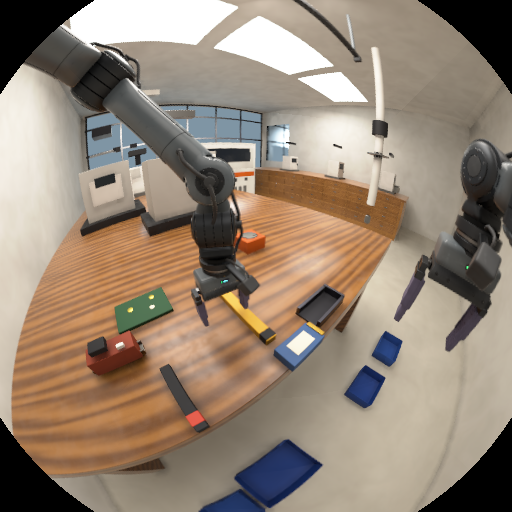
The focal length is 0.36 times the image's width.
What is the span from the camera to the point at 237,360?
1.162ft

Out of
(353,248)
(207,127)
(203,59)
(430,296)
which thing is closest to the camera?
(353,248)

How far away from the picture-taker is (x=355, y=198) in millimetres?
3305

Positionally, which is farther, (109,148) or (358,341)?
(109,148)

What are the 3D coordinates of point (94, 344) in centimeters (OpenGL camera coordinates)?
(-34.9, -19.1, -25.0)

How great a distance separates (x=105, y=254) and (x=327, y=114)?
6250 millimetres

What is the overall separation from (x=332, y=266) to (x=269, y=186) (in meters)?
4.866

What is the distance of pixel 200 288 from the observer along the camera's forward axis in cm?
32.0

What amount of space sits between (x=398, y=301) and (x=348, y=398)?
4.292 ft

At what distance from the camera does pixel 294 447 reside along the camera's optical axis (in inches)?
23.16

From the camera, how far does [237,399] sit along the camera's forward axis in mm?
275

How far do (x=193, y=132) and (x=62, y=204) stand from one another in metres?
4.385

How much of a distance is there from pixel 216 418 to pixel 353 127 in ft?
19.673

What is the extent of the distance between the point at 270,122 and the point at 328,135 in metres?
2.606

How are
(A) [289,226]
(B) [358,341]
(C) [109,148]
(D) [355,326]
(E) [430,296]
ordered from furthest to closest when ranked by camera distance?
(C) [109,148]
(E) [430,296]
(D) [355,326]
(B) [358,341]
(A) [289,226]

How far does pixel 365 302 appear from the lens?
161.1 centimetres

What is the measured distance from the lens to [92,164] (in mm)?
2989

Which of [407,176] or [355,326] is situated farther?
[407,176]

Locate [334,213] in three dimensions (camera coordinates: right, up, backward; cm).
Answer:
(180.5, 97.7, -385.0)

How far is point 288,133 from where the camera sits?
543.5 centimetres

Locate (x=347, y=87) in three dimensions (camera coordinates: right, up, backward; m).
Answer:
(1.987, 3.659, -2.379)

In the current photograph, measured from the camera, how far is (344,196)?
3487mm
